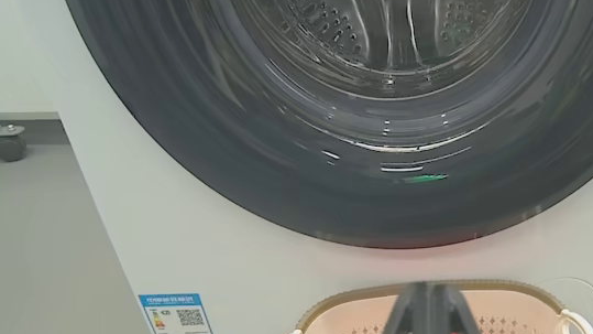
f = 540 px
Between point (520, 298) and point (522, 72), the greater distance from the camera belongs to point (520, 298).
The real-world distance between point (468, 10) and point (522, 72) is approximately 7 cm.
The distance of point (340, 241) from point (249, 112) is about 13 cm.
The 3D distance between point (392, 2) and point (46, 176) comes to 86 cm.
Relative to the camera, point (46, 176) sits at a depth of 111 cm.
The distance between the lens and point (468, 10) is 43 cm.
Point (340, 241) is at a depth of 47 cm.
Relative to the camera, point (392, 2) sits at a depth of 45 cm.
